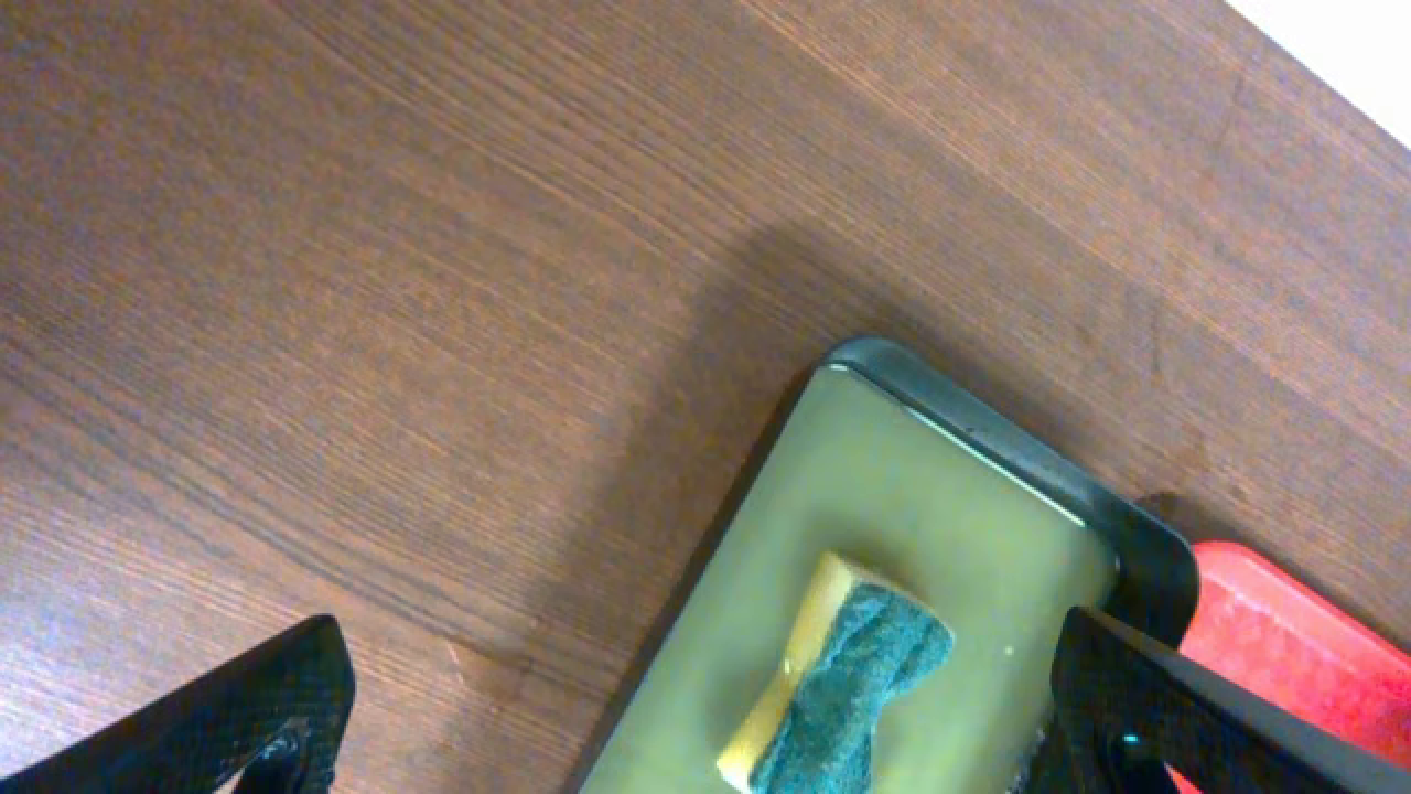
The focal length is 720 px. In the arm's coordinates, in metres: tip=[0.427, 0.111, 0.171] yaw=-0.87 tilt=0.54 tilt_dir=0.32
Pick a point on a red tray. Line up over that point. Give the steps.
Red tray: pixel (1271, 636)
Going straight down, the gripper lands at: (597, 506)
Gap right in the image ≈ 0.321 m
Gap up in the image ≈ -0.066 m
Image right, in the arm's axes = (cos(yaw), sin(yaw)) = (cos(-0.87), sin(-0.87)) = (0.645, -0.764)
Image up, in the arm's axes = (-sin(yaw), cos(yaw)) = (0.764, 0.645)
Move = gap right × image right + gap up × image up = 0.321 × (0.645, -0.764) + (-0.066) × (0.764, 0.645) = (0.157, -0.288) m
Target = tip + move = (0.427, 0.111) + (0.157, -0.288) = (0.584, -0.177) m
Distance to move = √(0.157² + (-0.288)²) = 0.328 m
Lined up to begin with (within 0.02 m)? 0.328 ≥ 0.02, so no
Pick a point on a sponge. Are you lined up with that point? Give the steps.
Sponge: pixel (869, 640)
Going straight down, the gripper lands at: (597, 506)
Gap right in the image ≈ 0.100 m
Gap up in the image ≈ -0.049 m
Image right, in the arm's axes = (cos(yaw), sin(yaw)) = (cos(-0.87), sin(-0.87)) = (0.645, -0.764)
Image up, in the arm's axes = (-sin(yaw), cos(yaw)) = (0.764, 0.645)
Move = gap right × image right + gap up × image up = 0.100 × (0.645, -0.764) + (-0.049) × (0.764, 0.645) = (0.027, -0.108) m
Target = tip + move = (0.427, 0.111) + (0.027, -0.108) = (0.454, 0.003) m
Distance to move = √(0.027² + (-0.108)²) = 0.111 m
Lined up (within 0.02 m)? 0.111 ≥ 0.02, so no
